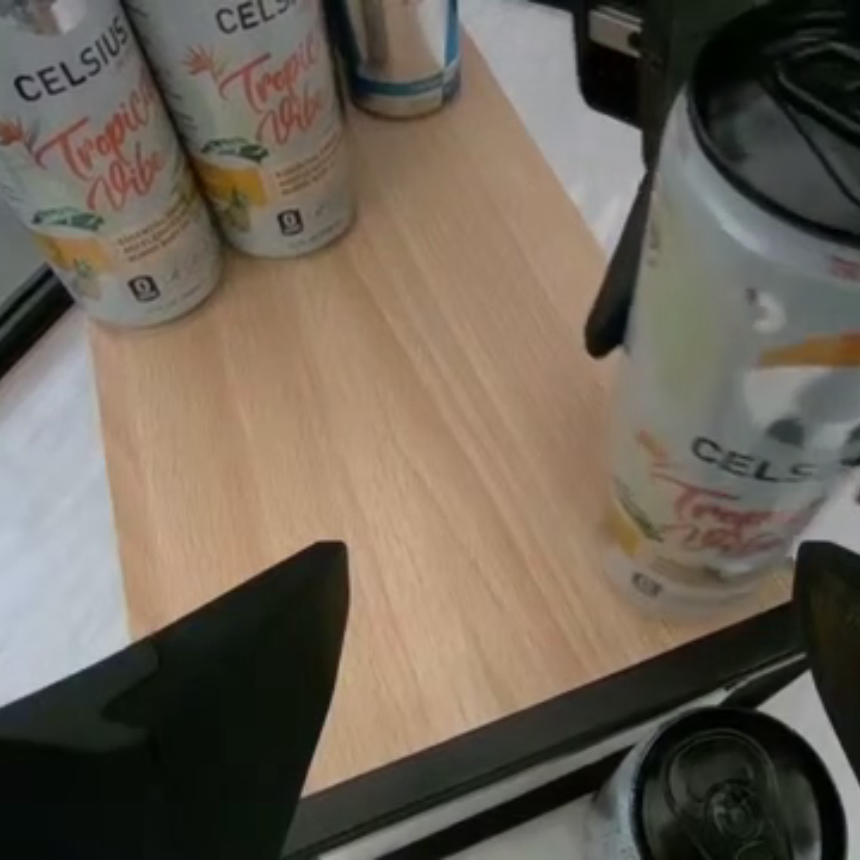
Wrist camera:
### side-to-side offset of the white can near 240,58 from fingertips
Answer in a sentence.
The sideways correction needed to align the end effector with the white can near 240,58 is 85 millimeters left.

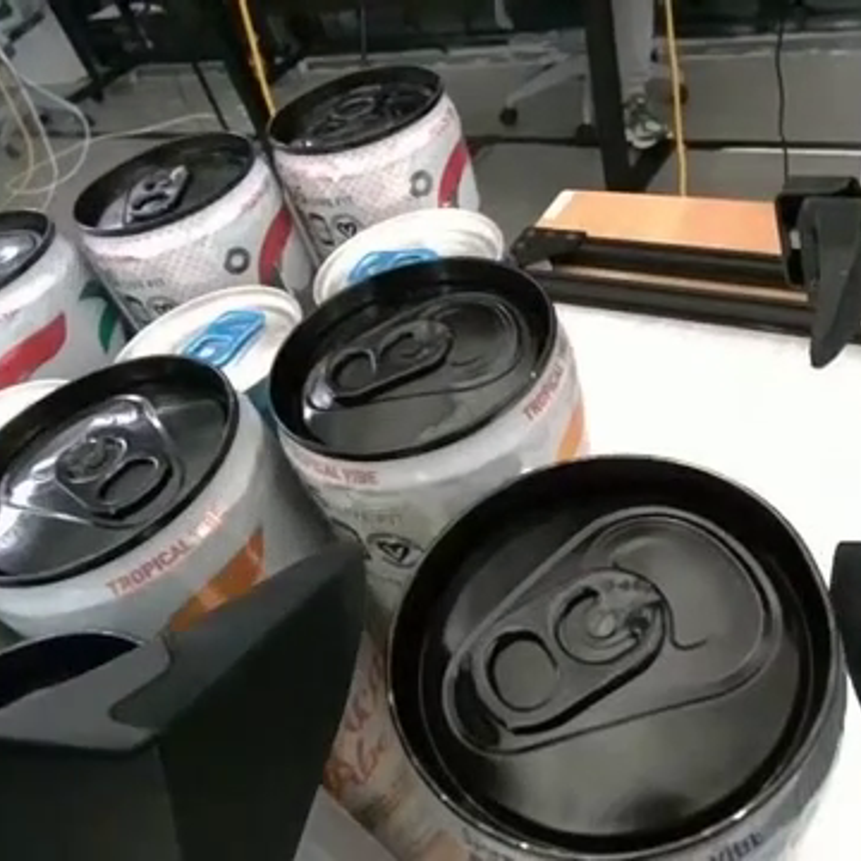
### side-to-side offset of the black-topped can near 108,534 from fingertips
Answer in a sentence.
The sideways correction needed to align the end effector with the black-topped can near 108,534 is 79 millimeters left.

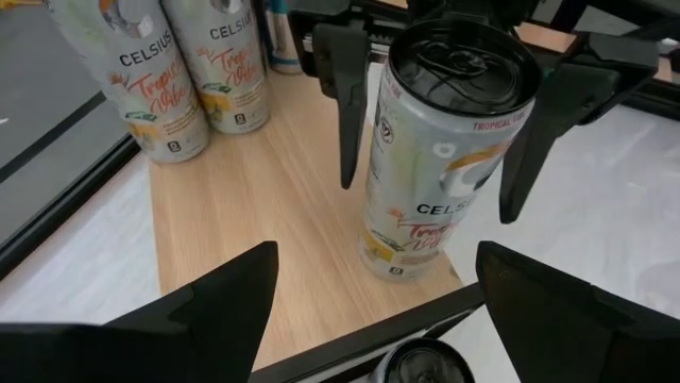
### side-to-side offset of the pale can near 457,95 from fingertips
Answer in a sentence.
The sideways correction needed to align the end effector with the pale can near 457,95 is 28 millimeters right.

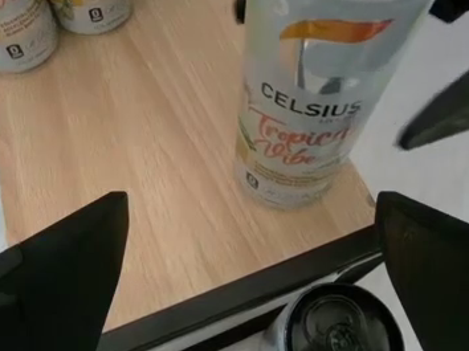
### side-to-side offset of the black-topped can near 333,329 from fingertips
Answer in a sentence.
The sideways correction needed to align the end effector with the black-topped can near 333,329 is 47 millimeters right.

